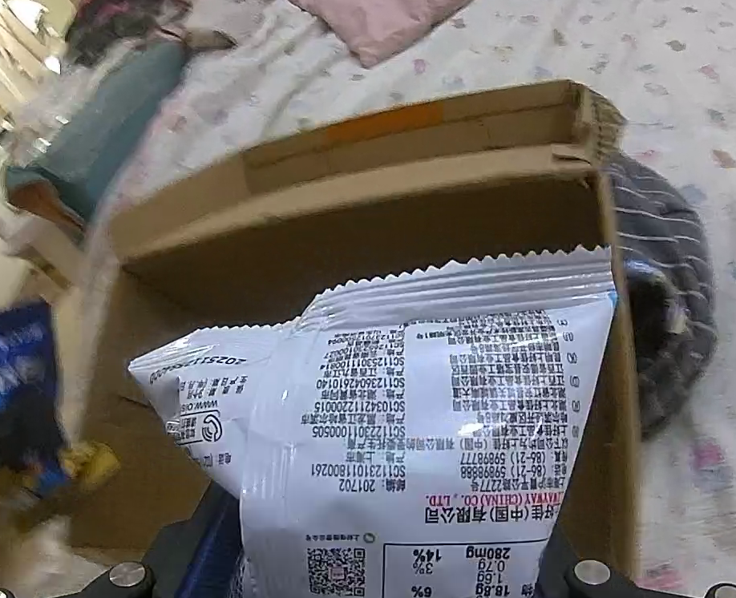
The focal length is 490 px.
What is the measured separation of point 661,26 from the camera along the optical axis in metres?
0.449

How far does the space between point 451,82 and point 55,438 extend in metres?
0.524

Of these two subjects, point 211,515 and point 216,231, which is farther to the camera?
point 216,231

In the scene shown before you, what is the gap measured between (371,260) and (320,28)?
2.198 feet

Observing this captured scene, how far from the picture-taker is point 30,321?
0.160 m

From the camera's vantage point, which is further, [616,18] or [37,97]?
[37,97]

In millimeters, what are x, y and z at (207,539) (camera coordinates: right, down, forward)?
(-31, 45, 82)

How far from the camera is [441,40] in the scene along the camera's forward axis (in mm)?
616

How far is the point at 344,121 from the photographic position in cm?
39.4

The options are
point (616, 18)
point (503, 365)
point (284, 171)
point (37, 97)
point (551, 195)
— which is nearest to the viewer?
point (503, 365)

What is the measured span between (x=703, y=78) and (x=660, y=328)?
34.3cm

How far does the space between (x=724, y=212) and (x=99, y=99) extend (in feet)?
2.398

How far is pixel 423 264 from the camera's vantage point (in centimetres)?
26.4

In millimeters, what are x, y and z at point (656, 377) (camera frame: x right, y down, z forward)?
(143, 35, 213)

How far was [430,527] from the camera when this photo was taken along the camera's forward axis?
0.249 feet

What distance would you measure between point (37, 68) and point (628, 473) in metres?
3.315

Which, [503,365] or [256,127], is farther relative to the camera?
[256,127]

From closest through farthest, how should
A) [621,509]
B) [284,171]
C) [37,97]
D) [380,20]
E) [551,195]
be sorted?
[621,509] < [551,195] < [284,171] < [380,20] < [37,97]

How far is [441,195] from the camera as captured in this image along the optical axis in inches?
8.41

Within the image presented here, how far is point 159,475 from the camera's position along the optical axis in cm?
29.5

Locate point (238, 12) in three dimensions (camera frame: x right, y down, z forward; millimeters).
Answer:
(-225, -518, 757)

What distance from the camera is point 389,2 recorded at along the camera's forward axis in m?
0.744

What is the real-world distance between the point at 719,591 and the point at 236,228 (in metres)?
0.251
